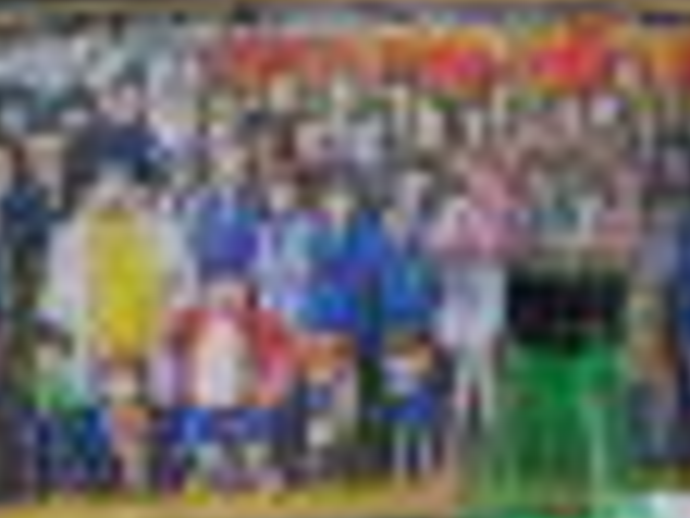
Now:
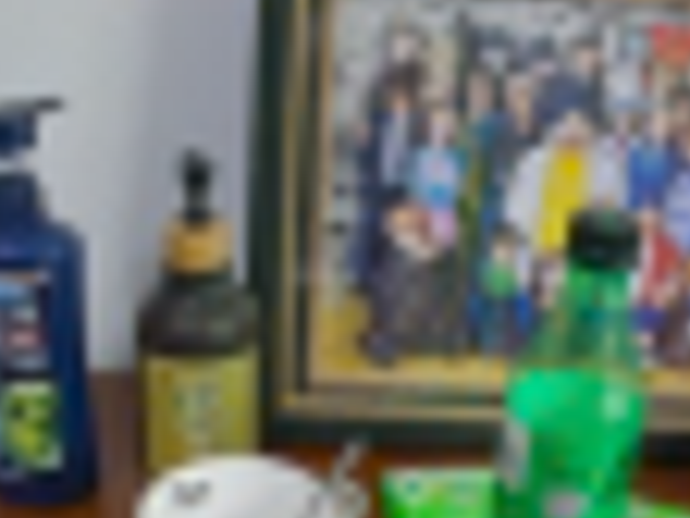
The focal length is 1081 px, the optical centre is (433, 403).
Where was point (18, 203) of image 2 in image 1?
out of view
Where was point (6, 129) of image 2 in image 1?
out of view
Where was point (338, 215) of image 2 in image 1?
out of view
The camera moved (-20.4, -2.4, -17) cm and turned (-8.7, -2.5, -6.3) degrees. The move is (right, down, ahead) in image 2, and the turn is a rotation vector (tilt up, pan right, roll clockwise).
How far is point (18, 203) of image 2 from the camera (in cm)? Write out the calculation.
In image 1: out of view, so can't triangulate
Depth ≈ 54.7 cm
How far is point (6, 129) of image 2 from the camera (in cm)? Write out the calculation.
In image 1: out of view, so can't triangulate
Depth ≈ 52.2 cm
